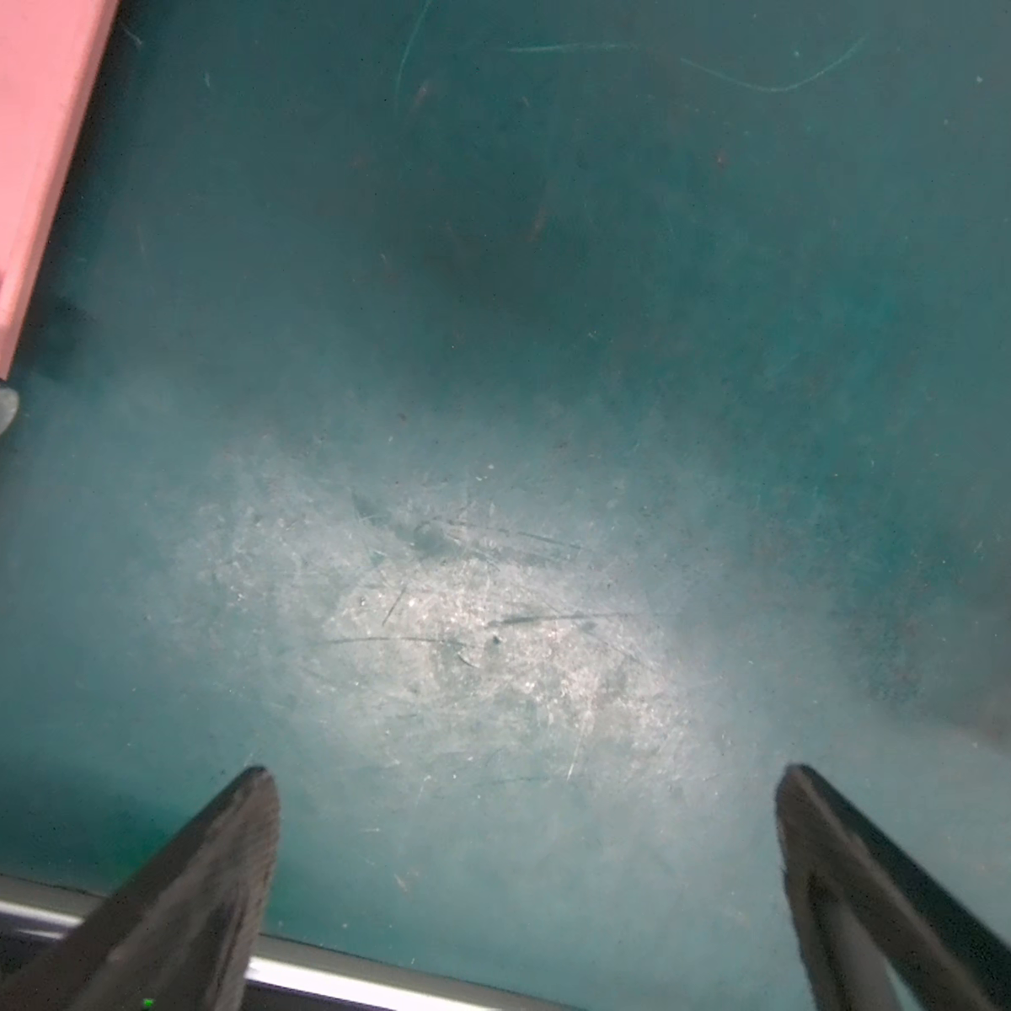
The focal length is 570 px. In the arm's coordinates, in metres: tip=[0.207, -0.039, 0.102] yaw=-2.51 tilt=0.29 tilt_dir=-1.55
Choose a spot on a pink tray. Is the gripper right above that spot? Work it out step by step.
Pink tray: at (13, 54)
Going straight down, the gripper lands at: (478, 590)
Gap right in the image ~ -0.105 m
Gap up in the image ~ 0.135 m
Image right, in the arm's axes = (cos(yaw), sin(yaw)) = (cos(-2.51), sin(-2.51)) = (-0.807, -0.590)
Image up, in the arm's axes = (-sin(yaw), cos(yaw)) = (0.590, -0.807)
Move = gap right * image right + gap up * image up = -0.105 * (-0.807, -0.590) + 0.135 * (0.590, -0.807) = (0.164, -0.047) m
New position = tip + move = (0.207, -0.039) + (0.164, -0.047) = (0.371, -0.086) m
Distance to move = sqrt(0.164**2 + (-0.047)**2) = 0.171 m
Lined up (within 0.02 m)? 0.171 >= 0.02, so no
